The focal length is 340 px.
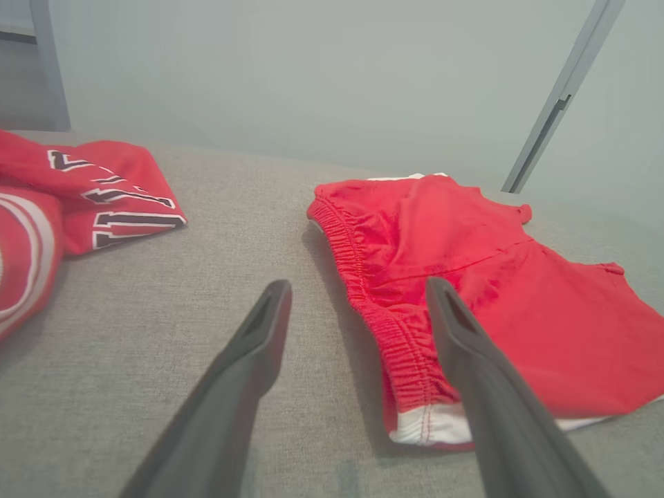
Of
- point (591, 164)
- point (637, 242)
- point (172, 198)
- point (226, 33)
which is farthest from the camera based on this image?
point (591, 164)

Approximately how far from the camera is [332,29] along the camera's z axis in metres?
0.576

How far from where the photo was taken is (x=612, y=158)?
0.791 metres

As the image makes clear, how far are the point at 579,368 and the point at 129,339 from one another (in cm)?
27.1

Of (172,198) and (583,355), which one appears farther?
(172,198)

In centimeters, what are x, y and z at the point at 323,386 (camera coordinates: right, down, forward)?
(-0.5, 7.2, 18.2)

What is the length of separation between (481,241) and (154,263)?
0.866 ft

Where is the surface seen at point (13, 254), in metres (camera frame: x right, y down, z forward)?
(-0.147, 0.002, 0.165)

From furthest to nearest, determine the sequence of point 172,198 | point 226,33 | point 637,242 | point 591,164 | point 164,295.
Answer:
point 591,164, point 226,33, point 637,242, point 172,198, point 164,295

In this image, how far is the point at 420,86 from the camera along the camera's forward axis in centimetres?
64.8

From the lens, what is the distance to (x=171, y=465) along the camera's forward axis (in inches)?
2.28

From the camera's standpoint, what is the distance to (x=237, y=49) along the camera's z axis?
22.92 inches

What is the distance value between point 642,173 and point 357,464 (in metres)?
1.087

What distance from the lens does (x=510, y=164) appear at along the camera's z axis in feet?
2.552

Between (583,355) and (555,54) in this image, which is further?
(555,54)

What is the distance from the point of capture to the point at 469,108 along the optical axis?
685 millimetres

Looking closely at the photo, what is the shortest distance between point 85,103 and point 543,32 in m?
0.856

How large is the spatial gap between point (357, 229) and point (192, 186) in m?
0.165

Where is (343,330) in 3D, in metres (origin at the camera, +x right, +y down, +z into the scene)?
(0.007, 0.050, 0.211)

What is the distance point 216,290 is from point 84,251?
0.271ft

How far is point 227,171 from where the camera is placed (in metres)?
0.359

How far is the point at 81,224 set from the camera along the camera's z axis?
22.0 centimetres

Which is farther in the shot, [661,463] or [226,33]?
[226,33]
